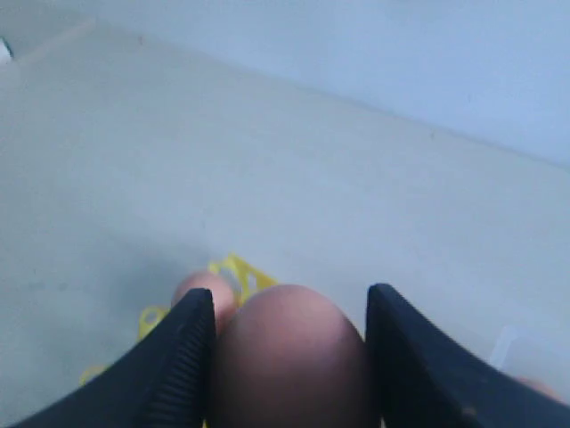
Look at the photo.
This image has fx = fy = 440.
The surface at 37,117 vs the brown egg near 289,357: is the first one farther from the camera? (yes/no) yes
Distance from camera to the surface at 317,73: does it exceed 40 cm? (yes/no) yes
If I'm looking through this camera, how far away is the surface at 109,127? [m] It's about 0.534 m away.
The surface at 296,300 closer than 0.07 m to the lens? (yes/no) no
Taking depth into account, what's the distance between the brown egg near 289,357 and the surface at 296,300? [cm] They're about 1.5 cm apart.
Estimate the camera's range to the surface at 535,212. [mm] Depth: 385 mm.
